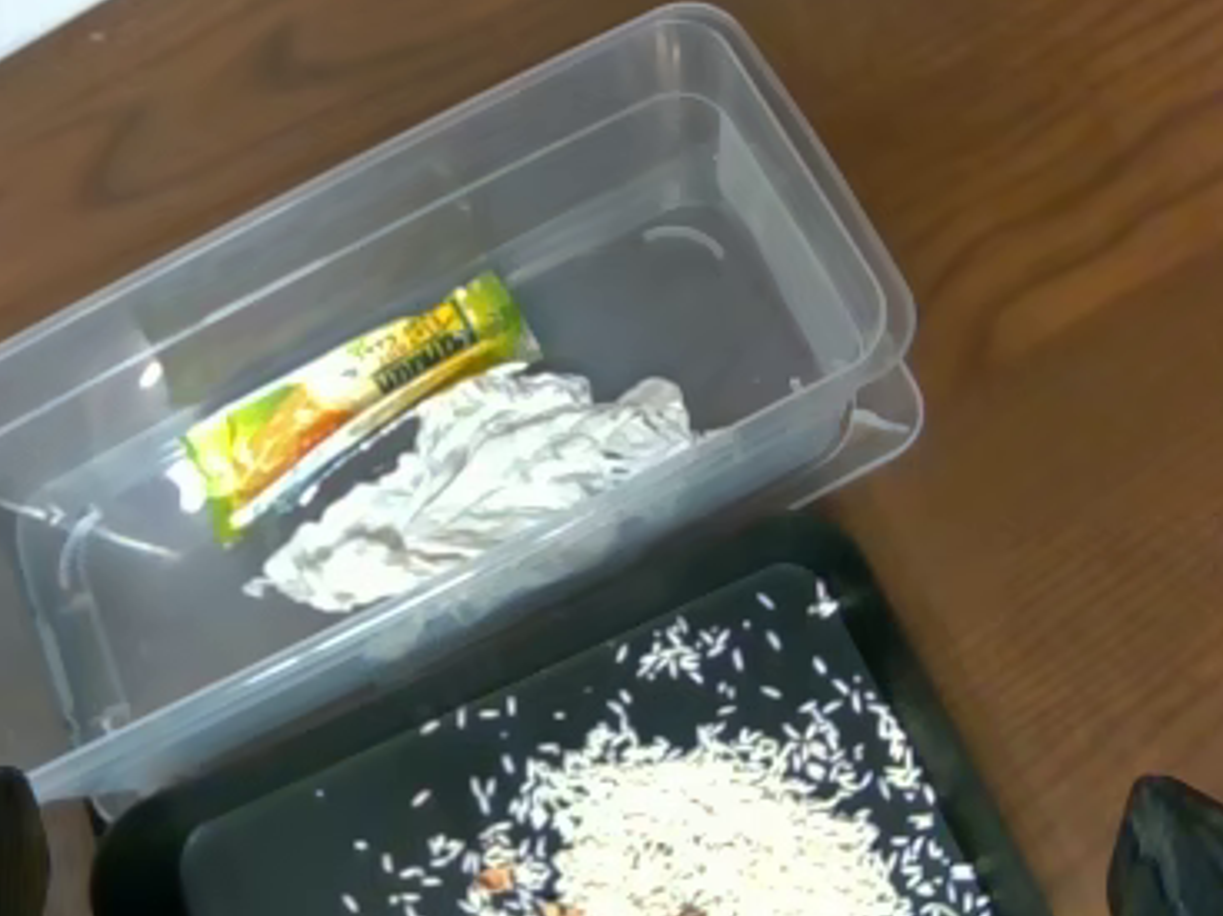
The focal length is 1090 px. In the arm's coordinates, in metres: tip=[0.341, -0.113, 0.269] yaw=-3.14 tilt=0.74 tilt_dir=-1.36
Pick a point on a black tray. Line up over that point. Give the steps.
Black tray: pixel (228, 871)
Where the gripper would land: (721, 819)
Offset right in the image ≈ -0.171 m
Offset up in the image ≈ -0.020 m
Image right, in the arm's axes = (cos(yaw), sin(yaw)) = (cos(-3.14), sin(-3.14)) = (-1.000, -0.002)
Image up, in the arm's axes = (-sin(yaw), cos(yaw)) = (0.002, -1.000)
Move = offset right × image right + offset up × image up = -0.171 × (-1.000, -0.002) + (-0.020) × (0.002, -1.000) = (0.171, 0.020) m
New position = tip + move = (0.341, -0.113) + (0.171, 0.020) = (0.512, -0.093) m
Distance to move = √(0.171² + 0.020²) = 0.172 m
Lined up before moving (within 0.02 m)? 0.172 ≥ 0.02, so no
